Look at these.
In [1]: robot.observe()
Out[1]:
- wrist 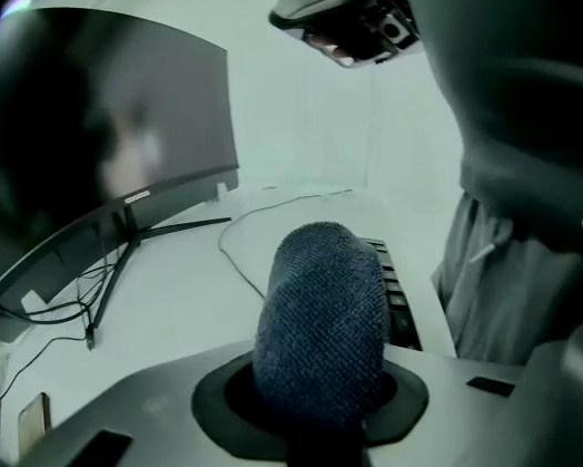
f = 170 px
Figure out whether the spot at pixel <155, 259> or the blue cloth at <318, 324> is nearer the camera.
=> the blue cloth at <318, 324>
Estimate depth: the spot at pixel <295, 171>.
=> 75.7 centimetres
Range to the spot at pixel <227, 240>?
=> 30.5 centimetres
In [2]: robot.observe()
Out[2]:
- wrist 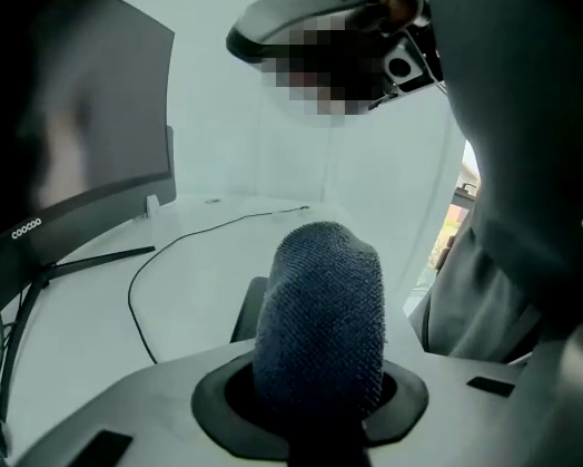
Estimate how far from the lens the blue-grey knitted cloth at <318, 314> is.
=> 5.8 centimetres
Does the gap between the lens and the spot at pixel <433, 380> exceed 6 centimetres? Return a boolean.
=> true
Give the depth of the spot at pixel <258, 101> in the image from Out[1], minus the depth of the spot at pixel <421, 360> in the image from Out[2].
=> 56.3 centimetres
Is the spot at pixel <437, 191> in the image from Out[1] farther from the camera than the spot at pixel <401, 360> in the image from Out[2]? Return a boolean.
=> true
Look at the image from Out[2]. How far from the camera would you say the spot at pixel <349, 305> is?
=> 5.9 centimetres
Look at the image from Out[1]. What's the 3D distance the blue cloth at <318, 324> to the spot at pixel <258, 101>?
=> 89.9 centimetres
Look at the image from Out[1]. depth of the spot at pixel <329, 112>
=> 61.1 centimetres
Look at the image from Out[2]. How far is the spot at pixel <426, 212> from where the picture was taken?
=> 63.4 centimetres
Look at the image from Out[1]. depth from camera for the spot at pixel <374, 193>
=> 61.1 centimetres
